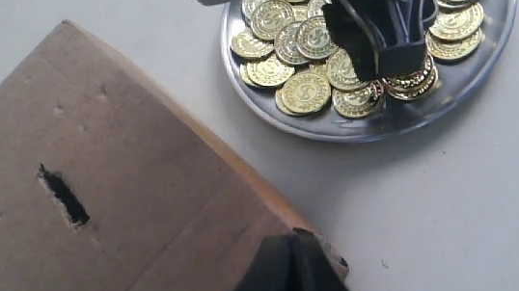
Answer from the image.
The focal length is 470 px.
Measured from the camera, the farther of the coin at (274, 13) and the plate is the coin.
